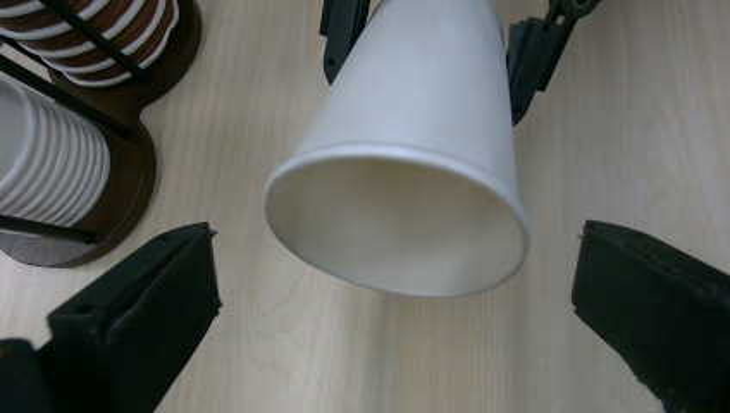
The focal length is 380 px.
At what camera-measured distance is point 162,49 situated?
0.747 ft

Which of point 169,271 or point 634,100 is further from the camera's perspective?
point 634,100

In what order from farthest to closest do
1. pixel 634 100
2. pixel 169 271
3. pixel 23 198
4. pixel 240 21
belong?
pixel 240 21 → pixel 634 100 → pixel 23 198 → pixel 169 271

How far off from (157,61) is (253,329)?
0.574 feet

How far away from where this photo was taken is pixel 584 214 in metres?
0.187

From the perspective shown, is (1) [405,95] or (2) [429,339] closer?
(1) [405,95]

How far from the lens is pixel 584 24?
8.41 inches

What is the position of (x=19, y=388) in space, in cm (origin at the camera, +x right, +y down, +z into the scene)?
(-4.2, 2.2, 4.6)

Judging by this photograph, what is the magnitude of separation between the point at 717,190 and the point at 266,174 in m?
0.233

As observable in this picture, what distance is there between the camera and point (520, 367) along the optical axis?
174 millimetres

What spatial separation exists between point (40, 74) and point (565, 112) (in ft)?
1.134

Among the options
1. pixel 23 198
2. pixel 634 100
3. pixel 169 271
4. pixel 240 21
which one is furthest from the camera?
pixel 240 21

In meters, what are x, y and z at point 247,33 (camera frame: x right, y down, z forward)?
(-0.077, -0.114, 0.244)

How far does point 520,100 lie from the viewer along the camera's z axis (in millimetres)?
129

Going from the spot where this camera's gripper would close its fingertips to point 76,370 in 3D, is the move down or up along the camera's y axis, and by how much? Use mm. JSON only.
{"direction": "down", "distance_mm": 17}

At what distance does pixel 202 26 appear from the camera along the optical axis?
0.820 feet

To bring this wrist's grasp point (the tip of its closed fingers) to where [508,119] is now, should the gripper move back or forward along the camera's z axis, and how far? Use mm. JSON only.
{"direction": "back", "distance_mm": 20}

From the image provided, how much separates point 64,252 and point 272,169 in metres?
0.125

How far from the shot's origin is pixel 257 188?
8.48 inches

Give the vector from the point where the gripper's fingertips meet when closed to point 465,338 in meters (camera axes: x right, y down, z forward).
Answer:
(0.039, 0.056, 0.067)

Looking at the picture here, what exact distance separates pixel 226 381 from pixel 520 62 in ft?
0.642

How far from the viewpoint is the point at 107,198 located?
213 mm

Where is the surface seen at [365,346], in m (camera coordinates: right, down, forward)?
(0.000, 0.069, 0.186)

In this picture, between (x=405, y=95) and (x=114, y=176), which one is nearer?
(x=405, y=95)

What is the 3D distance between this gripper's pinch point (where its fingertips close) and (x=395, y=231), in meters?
0.001

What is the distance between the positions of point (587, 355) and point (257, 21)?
0.882ft

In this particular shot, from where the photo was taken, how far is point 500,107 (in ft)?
0.303
